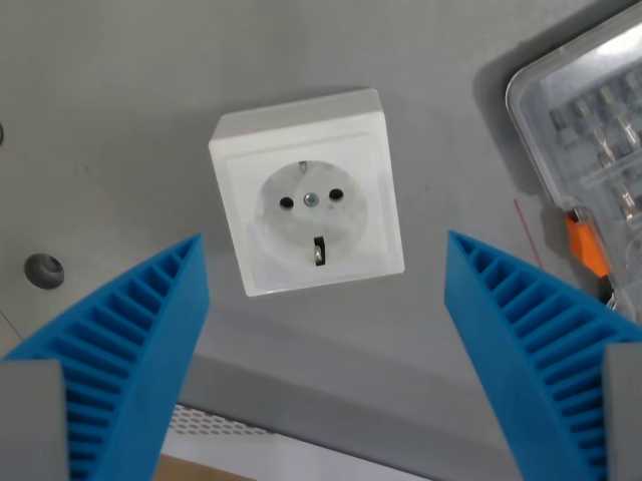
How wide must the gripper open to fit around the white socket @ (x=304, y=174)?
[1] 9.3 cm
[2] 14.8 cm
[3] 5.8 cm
3
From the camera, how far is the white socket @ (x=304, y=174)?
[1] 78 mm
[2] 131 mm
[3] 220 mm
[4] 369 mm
3
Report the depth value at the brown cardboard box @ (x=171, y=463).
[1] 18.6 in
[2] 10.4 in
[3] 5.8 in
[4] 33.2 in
2
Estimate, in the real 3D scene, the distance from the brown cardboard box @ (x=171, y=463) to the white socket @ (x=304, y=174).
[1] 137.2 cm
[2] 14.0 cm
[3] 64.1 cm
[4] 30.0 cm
2
